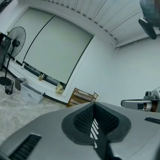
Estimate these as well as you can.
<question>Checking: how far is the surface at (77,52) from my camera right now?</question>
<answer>5.7 ft</answer>
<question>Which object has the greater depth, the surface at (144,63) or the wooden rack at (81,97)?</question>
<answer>the wooden rack at (81,97)</answer>
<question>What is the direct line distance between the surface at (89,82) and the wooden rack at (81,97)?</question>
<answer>1.8 ft</answer>
